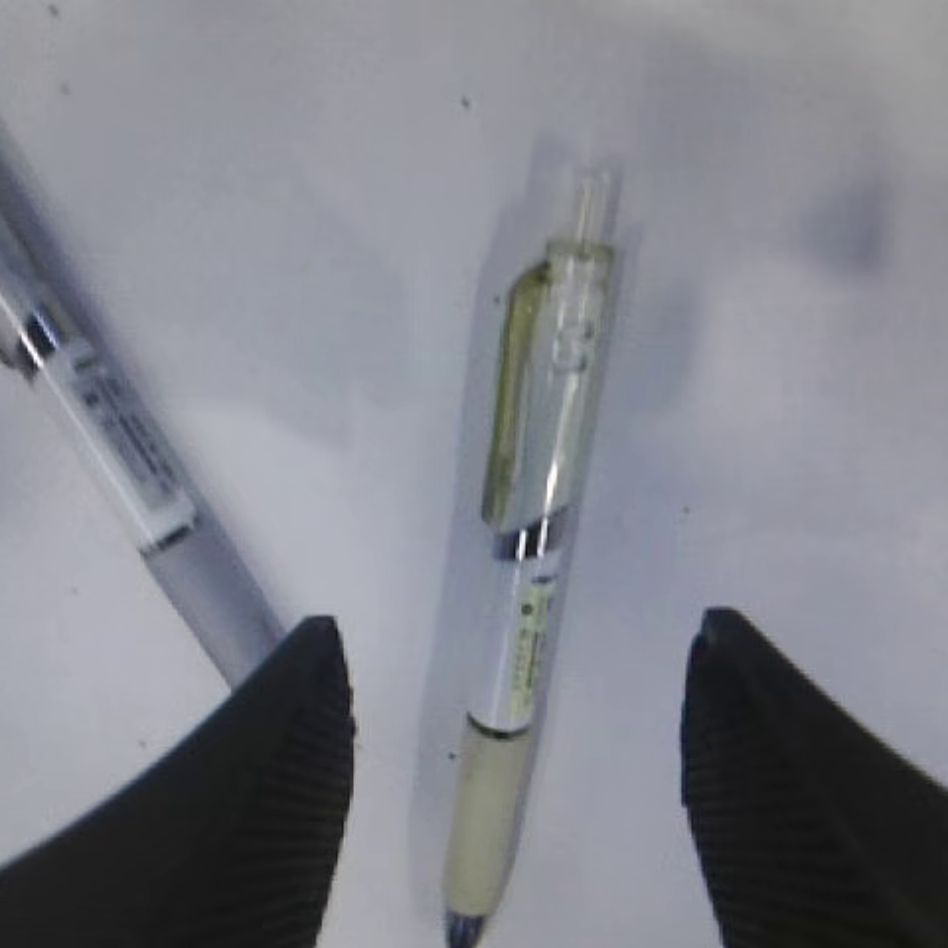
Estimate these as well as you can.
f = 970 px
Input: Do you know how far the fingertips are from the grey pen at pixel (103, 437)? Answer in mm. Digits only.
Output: 83
